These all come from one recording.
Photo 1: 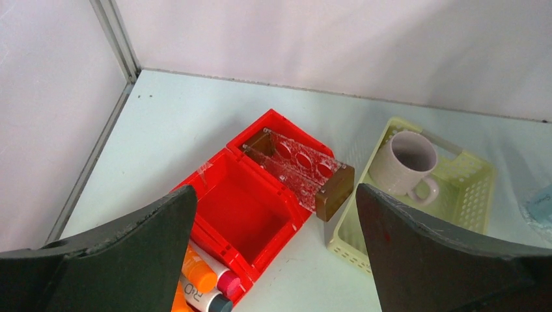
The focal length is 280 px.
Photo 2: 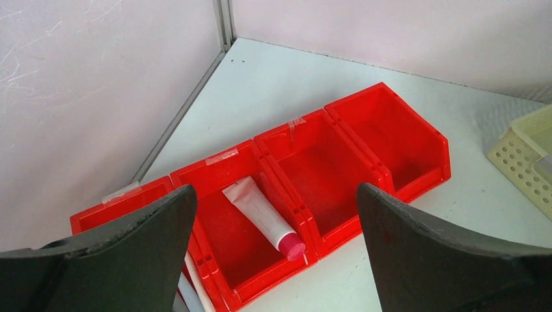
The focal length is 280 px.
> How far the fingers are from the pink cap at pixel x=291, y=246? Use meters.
About 0.192 meters
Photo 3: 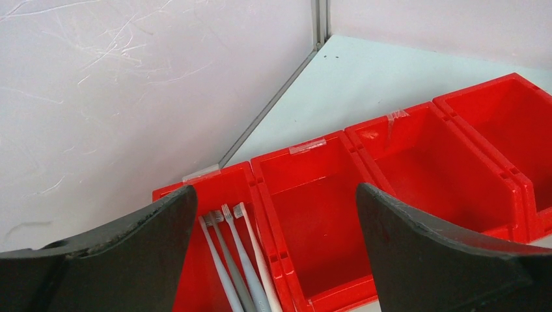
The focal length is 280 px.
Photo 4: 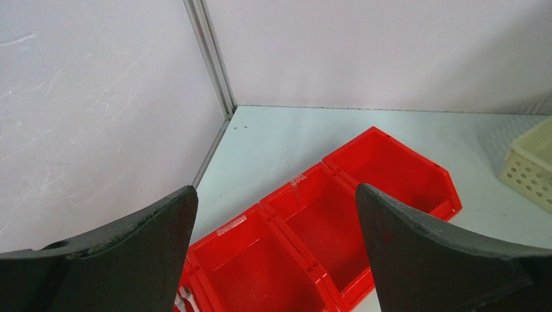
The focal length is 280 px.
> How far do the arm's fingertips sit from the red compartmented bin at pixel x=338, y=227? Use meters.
About 0.328 meters
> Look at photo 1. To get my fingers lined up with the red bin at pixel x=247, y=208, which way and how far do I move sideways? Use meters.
0.052 meters to the left
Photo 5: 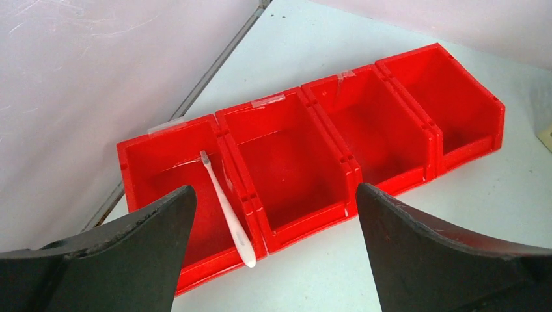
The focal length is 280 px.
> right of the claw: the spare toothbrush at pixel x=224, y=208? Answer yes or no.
No
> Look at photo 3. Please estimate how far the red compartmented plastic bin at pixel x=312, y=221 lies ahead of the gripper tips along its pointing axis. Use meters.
About 0.085 meters
